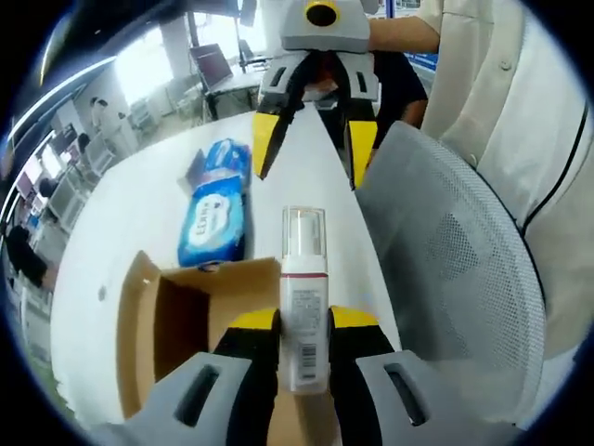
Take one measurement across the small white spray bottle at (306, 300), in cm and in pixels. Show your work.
True size ≈ 2.6 cm
Edge pixels: (280, 300), (328, 300)
Apparent size = 328 - 280 = 48 px
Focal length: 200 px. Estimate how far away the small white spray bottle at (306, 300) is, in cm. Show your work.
Depth = focal length · true size / apparent size = 200 · 2.6 / 48 = 10.8 cm
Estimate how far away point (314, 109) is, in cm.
62.5
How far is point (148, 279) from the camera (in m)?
0.209
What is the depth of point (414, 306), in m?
0.243
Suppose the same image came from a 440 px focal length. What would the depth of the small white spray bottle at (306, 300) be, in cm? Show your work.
Depth = focal length · true size / apparent size = 440 · 2.6 / 48 = 23.8 cm
